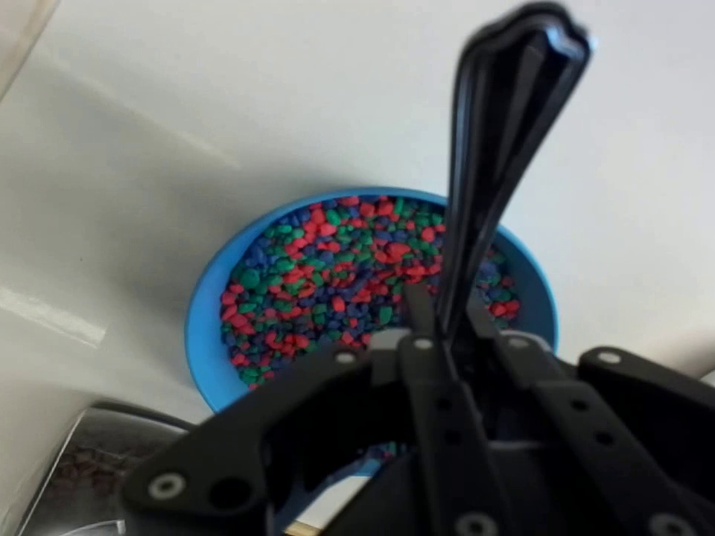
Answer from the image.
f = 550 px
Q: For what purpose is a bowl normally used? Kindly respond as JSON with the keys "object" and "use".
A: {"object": "bowl", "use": "holding food or other loose contents"}
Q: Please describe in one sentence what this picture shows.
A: A black robotic gripper holds a dark, glossy utensil-like object above a blue bowl of red, green and dark blue pebbles on a pale surface.
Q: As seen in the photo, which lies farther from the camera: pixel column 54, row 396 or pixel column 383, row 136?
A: pixel column 54, row 396
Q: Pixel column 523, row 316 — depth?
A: about 27.1 cm
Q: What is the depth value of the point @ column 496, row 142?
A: about 11.3 cm
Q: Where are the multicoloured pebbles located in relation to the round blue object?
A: Inside the blue bowl.
